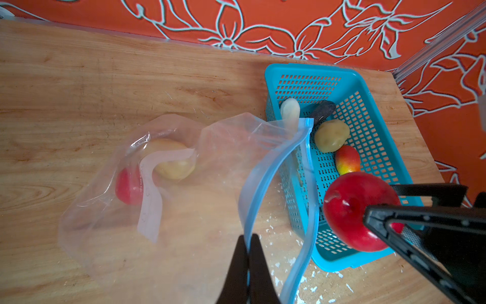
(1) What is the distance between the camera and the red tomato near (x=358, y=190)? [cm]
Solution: Close to 14.1 cm.
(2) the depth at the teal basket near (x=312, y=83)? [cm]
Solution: The camera is 41.5 cm from the teal basket near (x=312, y=83).
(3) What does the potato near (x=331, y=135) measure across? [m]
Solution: Around 0.067 m across.
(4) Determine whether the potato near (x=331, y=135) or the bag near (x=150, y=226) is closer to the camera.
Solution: The bag is nearer the lens.
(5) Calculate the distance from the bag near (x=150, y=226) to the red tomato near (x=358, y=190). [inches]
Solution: approx 12.3 in
